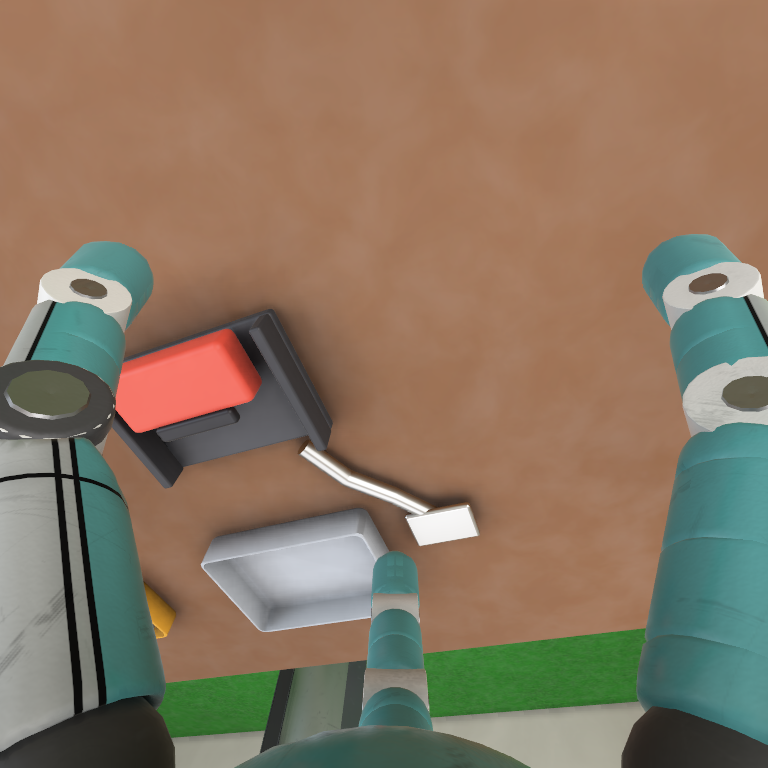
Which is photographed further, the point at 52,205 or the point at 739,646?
the point at 52,205

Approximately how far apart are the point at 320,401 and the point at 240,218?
0.431ft

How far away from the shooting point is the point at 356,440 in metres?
0.341

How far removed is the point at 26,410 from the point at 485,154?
0.233 meters

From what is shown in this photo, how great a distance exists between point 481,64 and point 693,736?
25.2 centimetres

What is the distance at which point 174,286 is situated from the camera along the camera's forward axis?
0.281 m

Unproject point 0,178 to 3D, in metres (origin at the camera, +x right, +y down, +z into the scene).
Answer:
(-0.222, -0.119, 0.252)

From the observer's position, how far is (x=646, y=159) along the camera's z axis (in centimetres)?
22.6

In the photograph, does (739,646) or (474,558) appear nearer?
(739,646)

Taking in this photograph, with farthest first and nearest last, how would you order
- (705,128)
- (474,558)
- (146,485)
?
(474,558)
(146,485)
(705,128)

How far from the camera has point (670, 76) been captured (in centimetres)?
20.7

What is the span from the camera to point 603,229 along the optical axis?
9.68 inches

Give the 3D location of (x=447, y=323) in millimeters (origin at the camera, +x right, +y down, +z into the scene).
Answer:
(41, -39, 283)

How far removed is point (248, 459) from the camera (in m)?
0.360

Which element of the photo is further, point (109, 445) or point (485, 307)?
point (109, 445)

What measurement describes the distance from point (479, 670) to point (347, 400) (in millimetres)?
2297

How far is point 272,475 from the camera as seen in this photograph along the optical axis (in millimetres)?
368

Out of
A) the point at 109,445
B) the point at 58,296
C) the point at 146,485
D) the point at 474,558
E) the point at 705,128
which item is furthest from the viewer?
the point at 474,558

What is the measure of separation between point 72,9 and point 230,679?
2.830 m

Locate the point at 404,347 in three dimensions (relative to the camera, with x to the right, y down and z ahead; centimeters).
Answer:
(1.4, -2.5, 29.4)

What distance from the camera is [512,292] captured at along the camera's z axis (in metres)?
0.269

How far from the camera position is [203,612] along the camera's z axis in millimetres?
493

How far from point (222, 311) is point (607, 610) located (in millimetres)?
458
